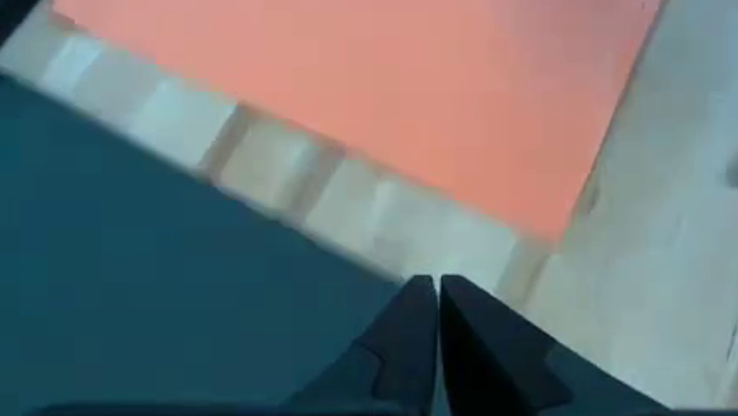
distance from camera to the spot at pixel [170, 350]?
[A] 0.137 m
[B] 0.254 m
[B]
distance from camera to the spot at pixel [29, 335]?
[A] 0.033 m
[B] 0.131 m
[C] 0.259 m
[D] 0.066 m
[C]
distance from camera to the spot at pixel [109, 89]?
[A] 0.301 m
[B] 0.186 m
[A]
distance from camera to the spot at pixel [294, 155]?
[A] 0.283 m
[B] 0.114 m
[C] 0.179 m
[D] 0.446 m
[A]
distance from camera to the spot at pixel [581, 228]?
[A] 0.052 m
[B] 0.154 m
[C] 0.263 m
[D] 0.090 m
[C]
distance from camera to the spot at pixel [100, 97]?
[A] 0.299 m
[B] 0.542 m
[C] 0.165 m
[A]
